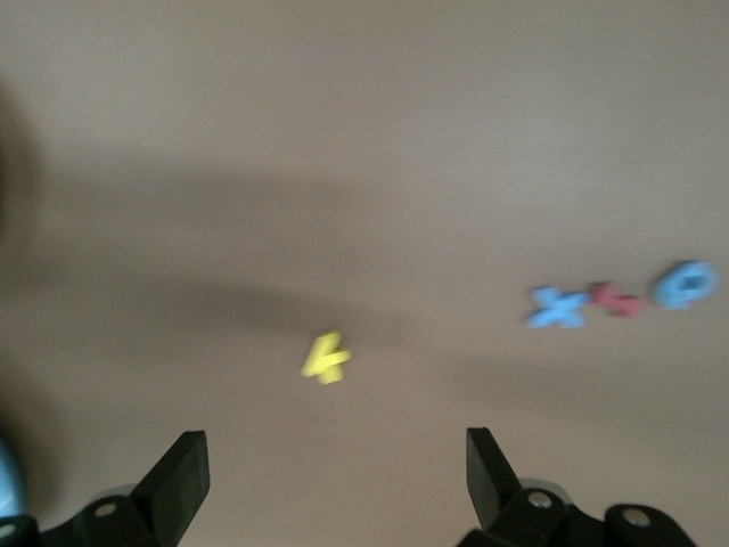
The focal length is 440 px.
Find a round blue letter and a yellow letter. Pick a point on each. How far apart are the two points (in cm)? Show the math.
Round blue letter: at (687, 285), depth: about 30.0 cm
Yellow letter: at (327, 358), depth: about 31.5 cm
Offset across the image: about 25.4 cm
Depth offset = 31.5 - 30.0 = 1.5 cm
Distance = sqrt(offset across the image^2 + depth offset^2) = sqrt(25.4^2 + 1.5^2) = 25.4 cm
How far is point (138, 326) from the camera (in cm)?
31.9
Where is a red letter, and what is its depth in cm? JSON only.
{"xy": [619, 301], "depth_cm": 30.5}
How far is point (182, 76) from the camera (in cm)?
27.9
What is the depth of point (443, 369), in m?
0.323
